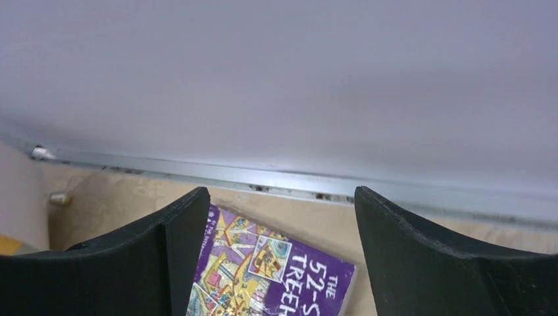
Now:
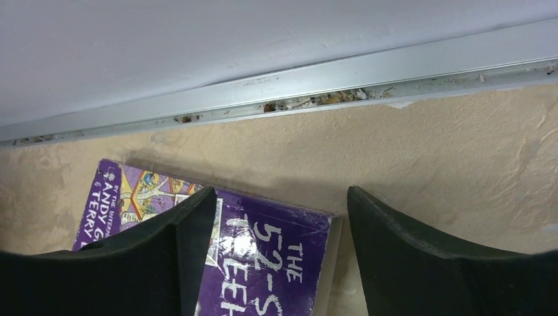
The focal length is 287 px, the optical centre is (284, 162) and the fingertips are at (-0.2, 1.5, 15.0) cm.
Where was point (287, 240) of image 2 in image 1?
[329, 273]
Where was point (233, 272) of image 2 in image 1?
[291, 288]
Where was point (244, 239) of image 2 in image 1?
[302, 269]
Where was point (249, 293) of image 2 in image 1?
[300, 301]
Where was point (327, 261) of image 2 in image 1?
[350, 289]
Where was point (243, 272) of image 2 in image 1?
[298, 288]
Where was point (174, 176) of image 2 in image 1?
[258, 223]
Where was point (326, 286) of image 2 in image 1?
[345, 305]
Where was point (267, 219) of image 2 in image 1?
[319, 260]
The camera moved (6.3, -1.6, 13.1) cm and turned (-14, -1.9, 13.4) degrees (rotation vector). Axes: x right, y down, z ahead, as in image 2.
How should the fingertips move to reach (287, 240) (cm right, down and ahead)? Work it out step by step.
Same point in image 1: (329, 273)
Lens distortion: small
Without the rotation = (329, 273) rotated by (14, 1.9, -13.4) degrees = (351, 185)
Disparity in x = 351 − 287 = 64 px
Pixels from centre = 351 − 284 = 67 px
Depth = (focal length × move right − pixels from centre × move ahead) ÷ disparity = (287 × 6.3 − 67 × 13.1) ÷ 64 = (1808.1 − 877.7) ÷ 64 = 930.4 ÷ 64 = 14.5 cm
Right of the camera = (x − centre x) × depth ÷ focal length = (287 − 284) × 14.5 ÷ 287 = 0.2 cm
Down from the camera = (y − centre y) × depth ÷ focal length = (240 − 162) × 14.5 ÷ 287 = 3.9 cm
Offset = (right, down, depth) − fingertips = (0.2, 3.9, 14.5) − (-0.2, 1.5, 15.0) = (0.4, 2.4, -0.5) cm
Between the fingers? maybe
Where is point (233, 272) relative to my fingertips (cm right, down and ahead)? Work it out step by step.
Same point in image 1: (291, 288)
Lens distortion: small
Without the rotation = (291, 288) rotated by (14, 1.9, -13.4) degrees = (319, 206)
Disparity in x = 319 − 233 = 86 px
Pixels from centre = 319 − 284 = 35 px
Depth = (focal length × move right − pixels from centre × move ahead) ÷ disparity = (287 × 6.3 − 35 × 13.1) ÷ 86 = (1808.1 − 458.5) ÷ 86 = 1349.6 ÷ 86 = 15.7 cm
Right of the camera = (x − centre x) × depth ÷ focal length = (233 − 284) × 15.7 ÷ 287 = -2.8 cm
Down from the camera = (y − centre y) × depth ÷ focal length = (272 − 162) × 15.7 ÷ 287 = 6.0 cm
Offset = (right, down, depth) − fingertips = (-2.8, 6.0, 15.7) − (-0.2, 1.5, 15.0) = (-2.6, 4.5, 0.7) cm
Between the fingers? no
